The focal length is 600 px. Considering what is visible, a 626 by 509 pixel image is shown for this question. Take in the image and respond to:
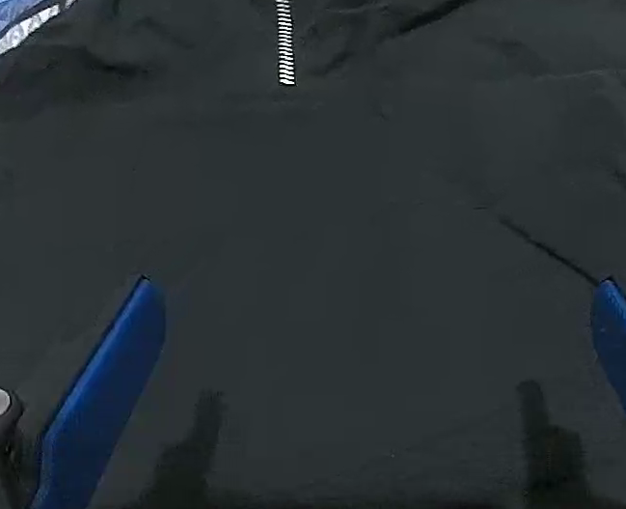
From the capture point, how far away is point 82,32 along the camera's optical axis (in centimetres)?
26.7

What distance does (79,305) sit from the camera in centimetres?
22.4

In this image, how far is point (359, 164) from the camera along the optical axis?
24.4cm

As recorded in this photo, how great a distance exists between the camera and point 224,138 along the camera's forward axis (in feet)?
0.841

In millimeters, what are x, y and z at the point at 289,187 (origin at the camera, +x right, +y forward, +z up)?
(-10, 243, 27)

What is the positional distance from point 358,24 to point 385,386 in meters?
0.165

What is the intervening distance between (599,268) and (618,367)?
12.4 cm

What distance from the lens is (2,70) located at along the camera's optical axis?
0.899 ft

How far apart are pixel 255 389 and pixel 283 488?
1.43 inches

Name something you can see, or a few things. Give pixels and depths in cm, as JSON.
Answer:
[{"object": "black hoodie", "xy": [355, 178], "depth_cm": 24.2}]

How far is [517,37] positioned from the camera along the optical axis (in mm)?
255

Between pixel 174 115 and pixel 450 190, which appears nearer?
pixel 450 190

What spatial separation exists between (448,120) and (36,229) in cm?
18.7

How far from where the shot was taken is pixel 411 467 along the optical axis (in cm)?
17.8

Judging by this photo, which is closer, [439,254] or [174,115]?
[439,254]

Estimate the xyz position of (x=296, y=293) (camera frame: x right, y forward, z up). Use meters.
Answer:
(-0.006, 0.220, -0.014)

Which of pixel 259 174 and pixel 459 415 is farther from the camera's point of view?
pixel 259 174

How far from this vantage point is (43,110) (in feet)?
0.889
